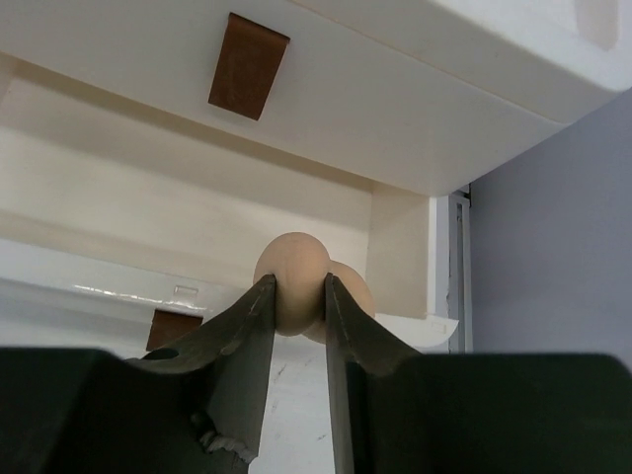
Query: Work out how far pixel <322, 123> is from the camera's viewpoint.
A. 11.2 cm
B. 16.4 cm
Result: B
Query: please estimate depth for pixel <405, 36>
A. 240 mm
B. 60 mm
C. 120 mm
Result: C
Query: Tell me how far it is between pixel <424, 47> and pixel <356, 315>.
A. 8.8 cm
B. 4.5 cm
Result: A
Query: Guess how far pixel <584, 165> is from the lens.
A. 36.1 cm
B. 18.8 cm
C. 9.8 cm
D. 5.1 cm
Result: A
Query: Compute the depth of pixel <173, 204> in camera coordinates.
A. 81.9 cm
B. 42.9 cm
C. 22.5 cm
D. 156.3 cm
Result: C
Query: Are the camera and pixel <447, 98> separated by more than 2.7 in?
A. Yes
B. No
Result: A
